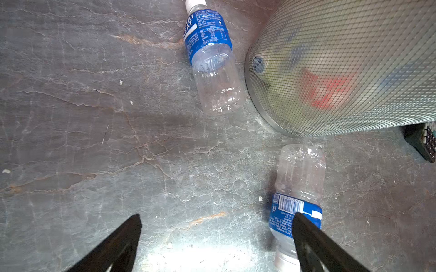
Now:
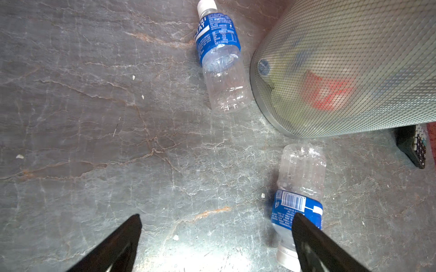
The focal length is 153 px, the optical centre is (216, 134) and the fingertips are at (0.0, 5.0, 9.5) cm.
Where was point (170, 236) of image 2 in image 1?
[164, 245]
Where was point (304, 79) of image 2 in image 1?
[300, 77]
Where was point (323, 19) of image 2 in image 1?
[317, 12]
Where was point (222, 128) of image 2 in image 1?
[216, 130]
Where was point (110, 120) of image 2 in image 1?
[98, 129]
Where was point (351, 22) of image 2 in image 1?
[348, 14]
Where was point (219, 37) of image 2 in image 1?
[207, 36]
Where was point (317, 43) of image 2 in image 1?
[311, 38]
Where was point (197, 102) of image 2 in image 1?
[188, 105]
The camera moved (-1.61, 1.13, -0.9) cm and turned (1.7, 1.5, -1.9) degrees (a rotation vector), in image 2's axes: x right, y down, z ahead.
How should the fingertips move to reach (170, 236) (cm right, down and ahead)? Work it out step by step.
In image 1: (164, 245)
Lens distortion: small
Corrected for the turn = (164, 245) rotated by (-1.7, -1.5, 1.9) degrees = (154, 251)
Disparity in x = 154 − 170 = -16 px
Pixels from centre = 154 − 216 = -62 px
Depth = (focal length × move right − pixels from centre × move ahead) / disparity = (153 × (-1.61) − (-62) × (-0.9)) / (-16) = (-246.33 − 55.8) / (-16) = -302.13 / (-16) = 18.9 cm
Right of the camera ≈ -5.7 cm
Down from the camera ≈ 11.9 cm
Offset = (right, down, depth) − fingertips = (-5.7, 11.9, 18.9) − (0.0, 5.0, 9.5) = (-5.7, 6.9, 9.4) cm
Between the fingers? no
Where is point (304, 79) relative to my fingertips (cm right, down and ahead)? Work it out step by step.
In image 1: (300, 77)
Lens distortion: small
Corrected for the turn = (300, 77) rotated by (-1.7, -1.5, 1.9) degrees = (296, 86)
Disparity in x = 296 − 304 = -8 px, too small to triangulate
Depth ≈ 20.8 cm
Right of the camera ≈ 12.1 cm
Down from the camera ≈ -7.1 cm
Offset = (right, down, depth) − fingertips = (12.1, -7.1, 20.8) − (0.0, 5.0, 9.5) = (12.1, -12.1, 11.3) cm
Between the fingers? no
